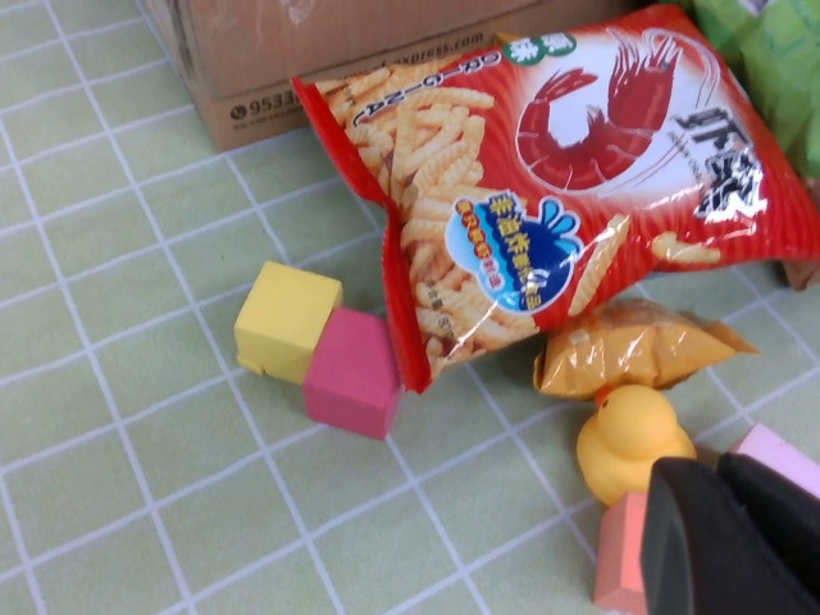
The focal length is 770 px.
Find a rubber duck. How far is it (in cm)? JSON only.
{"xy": [634, 442], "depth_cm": 31.0}
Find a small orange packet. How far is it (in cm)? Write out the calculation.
Pixel: (634, 360)
Endpoints: (537, 358), (734, 331)
Span in pixels = sqrt((734 - 537)^2 + (358 - 331)^2) = 199 px
Physical span ≈ 8.4 cm
Depth = focal length * physical span / span in pixels = 770 * 8.4 / 199 = 32.5 cm
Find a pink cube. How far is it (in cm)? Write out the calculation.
Pixel: (352, 374)
Endpoints: (340, 428), (374, 315)
Span in pixels = sqrt((374 - 340)^2 + (428 - 315)^2) = 118 px
Physical span ≈ 5.1 cm
Depth = focal length * physical span / span in pixels = 770 * 5.1 / 118 = 33.3 cm
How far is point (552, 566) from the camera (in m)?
0.313
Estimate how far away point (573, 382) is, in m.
0.322
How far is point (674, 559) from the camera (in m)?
0.098
